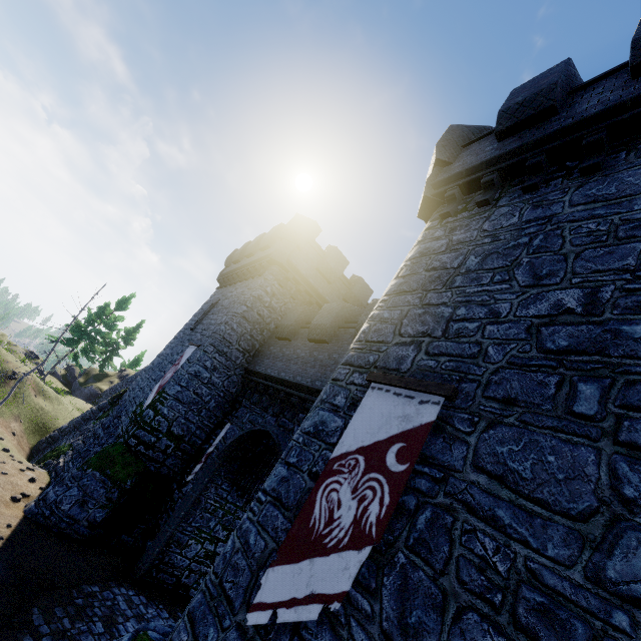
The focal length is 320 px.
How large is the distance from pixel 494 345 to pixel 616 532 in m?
2.52

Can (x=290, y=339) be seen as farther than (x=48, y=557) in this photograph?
Yes

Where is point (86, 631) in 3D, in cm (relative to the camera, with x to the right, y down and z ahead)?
(-608, 808, 833)

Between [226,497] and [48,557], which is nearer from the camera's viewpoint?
[48,557]

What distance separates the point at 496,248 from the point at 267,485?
6303mm

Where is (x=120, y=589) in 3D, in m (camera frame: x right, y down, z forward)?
(-6.57, 8.84, 10.53)

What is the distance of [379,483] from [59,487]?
535 inches

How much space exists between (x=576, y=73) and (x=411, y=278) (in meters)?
6.56

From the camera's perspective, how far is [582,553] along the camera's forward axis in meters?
2.77

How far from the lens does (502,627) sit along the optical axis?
9.14ft

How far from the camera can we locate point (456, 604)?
3092mm

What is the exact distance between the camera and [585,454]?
322 centimetres

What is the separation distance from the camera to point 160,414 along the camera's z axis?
47.0 feet

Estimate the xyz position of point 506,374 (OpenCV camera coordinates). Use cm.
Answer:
(253, 73, 436)

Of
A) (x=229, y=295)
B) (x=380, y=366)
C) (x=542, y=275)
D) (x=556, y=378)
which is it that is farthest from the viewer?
(x=229, y=295)

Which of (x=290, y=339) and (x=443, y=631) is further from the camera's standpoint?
(x=290, y=339)

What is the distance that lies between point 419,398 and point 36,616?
35.5 ft

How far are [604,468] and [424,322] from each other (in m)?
3.52

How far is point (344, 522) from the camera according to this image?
14.3 ft

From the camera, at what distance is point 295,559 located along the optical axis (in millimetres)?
4461

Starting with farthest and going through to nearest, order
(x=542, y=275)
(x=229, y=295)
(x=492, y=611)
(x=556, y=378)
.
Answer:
(x=229, y=295)
(x=542, y=275)
(x=556, y=378)
(x=492, y=611)

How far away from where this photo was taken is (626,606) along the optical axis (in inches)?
95.9

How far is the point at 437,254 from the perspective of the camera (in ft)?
24.7
